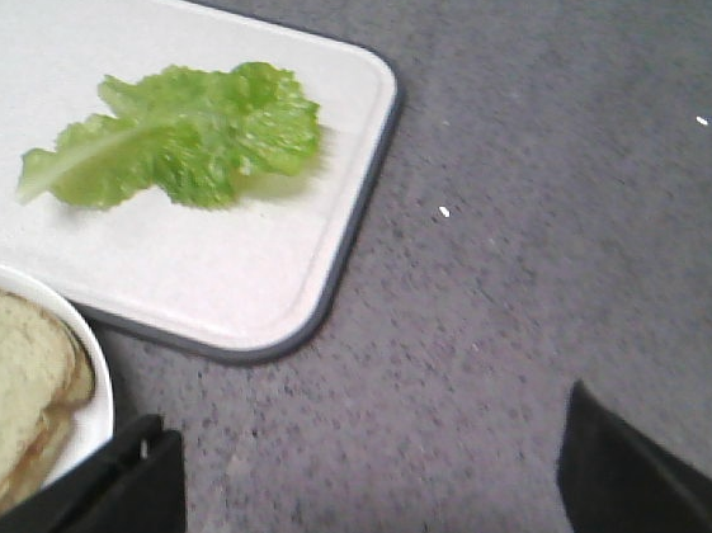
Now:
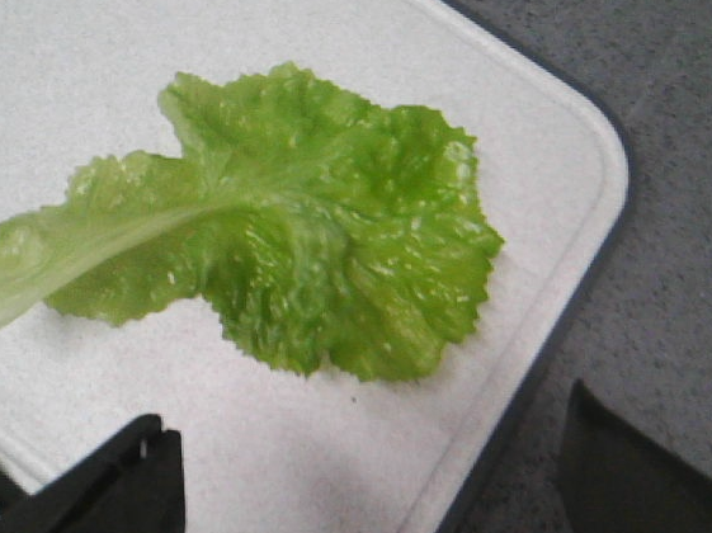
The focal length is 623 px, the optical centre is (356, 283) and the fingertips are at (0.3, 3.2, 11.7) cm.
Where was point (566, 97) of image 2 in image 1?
[346, 48]
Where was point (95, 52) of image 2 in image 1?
[51, 86]
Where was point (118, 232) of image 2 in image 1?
[93, 143]
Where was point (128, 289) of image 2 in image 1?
[107, 184]
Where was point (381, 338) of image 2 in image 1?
[265, 170]
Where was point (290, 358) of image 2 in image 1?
[216, 202]
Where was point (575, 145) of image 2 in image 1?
[358, 70]
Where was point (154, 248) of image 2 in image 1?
[116, 158]
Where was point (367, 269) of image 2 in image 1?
[246, 138]
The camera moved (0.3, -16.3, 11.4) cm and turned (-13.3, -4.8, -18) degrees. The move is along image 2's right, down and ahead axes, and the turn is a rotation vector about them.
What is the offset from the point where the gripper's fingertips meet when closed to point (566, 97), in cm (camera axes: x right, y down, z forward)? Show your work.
Same point in image 1: (346, 48)
Lens distortion: small
Corrected for the turn = (346, 48) rotated by (13.3, 4.8, 18) degrees = (507, -118)
Shift in y = -118 - 97 = -215 px
Pixels from centre = -118 - 283 = -401 px
Depth = (focal length * move down - pixels from centre * move ahead) / shift = (623 * (-16.3) - (-401) * 11.4) / (-215) = (-10154.9 - (-4571.4)) / (-215) = -5583.5 / (-215) = 26.0 cm
Right of the camera = (x - centre x) * depth / focal length = (566 - 356) * 26.0 / 623 = 8.8 cm
Down from the camera = (y - centre y) * depth / focal length = (97 - 283) * 26.0 / 623 = -7.8 cm
From the fingertips = (right, down, depth) - fingertips = (8.8, -7.8, 26.0) - (0.3, 3.2, 11.7) = (8.5, -11.0, 14.3) cm
Would closing now pinch that exact spot? no
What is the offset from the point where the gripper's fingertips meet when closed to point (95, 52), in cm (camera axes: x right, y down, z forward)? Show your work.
Same point in image 1: (51, 86)
Lens distortion: small
Corrected for the turn = (51, 86) rotated by (13.3, 4.8, 18) degrees = (184, -165)
Shift in y = -165 - 52 = -217 px
Pixels from centre = -165 - 283 = -448 px
Depth = (focal length * move down - pixels from centre * move ahead) / shift = (623 * (-16.3) - (-448) * 11.4) / (-217) = (-10154.9 - (-5107.2)) / (-217) = -5047.7 / (-217) = 23.3 cm
Right of the camera ~ -9.6 cm
Down from the camera ~ -8.5 cm
From the fingertips = (right, down, depth) - fingertips = (-9.6, -8.5, 23.3) - (0.3, 3.2, 11.7) = (-9.9, -11.7, 11.6) cm
Would closing now pinch that exact spot? no
